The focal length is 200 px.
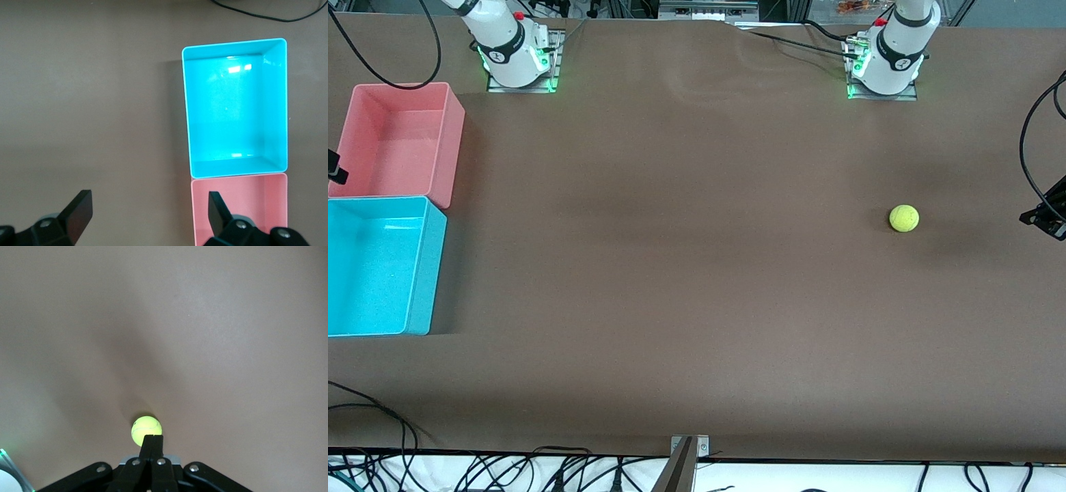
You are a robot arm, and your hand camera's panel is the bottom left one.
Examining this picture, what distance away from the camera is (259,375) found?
41.9 centimetres

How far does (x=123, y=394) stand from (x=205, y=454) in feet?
0.797

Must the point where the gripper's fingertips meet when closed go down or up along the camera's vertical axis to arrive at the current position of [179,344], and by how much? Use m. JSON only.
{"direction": "up", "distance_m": 0.117}

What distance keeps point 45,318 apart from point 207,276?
344 millimetres

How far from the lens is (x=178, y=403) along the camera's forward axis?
0.446 metres

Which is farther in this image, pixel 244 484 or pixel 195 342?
pixel 244 484

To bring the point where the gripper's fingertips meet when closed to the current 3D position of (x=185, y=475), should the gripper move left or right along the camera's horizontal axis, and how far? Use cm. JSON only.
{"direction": "right", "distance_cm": 2.1}

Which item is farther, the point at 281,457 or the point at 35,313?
the point at 281,457

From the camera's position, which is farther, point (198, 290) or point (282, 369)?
point (282, 369)

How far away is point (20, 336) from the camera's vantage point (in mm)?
430

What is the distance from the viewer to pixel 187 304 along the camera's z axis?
1.290 feet

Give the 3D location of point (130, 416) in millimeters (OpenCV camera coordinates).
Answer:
(-82, 106, 462)

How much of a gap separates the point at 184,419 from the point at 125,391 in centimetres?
14.8

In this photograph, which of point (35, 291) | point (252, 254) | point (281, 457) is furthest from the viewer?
point (281, 457)

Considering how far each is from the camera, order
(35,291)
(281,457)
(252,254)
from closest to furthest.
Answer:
1. (252,254)
2. (35,291)
3. (281,457)

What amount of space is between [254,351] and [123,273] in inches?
12.02

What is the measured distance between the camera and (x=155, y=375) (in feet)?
1.422

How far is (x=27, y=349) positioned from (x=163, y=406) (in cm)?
32.9

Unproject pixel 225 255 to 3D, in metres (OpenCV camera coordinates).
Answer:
(0.111, -0.215, 0.368)

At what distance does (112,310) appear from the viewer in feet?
1.330

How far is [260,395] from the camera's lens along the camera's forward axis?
1.410 feet

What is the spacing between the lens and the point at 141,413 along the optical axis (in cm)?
45.8

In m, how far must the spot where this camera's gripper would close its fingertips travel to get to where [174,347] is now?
0.277

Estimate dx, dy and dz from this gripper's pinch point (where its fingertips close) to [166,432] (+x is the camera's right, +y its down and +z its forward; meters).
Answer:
(0.012, 0.081, 0.302)

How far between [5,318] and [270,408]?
23.99 inches

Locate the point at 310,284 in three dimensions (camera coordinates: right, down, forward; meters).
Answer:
(0.273, -0.163, 0.371)

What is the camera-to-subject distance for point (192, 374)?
42.8 cm
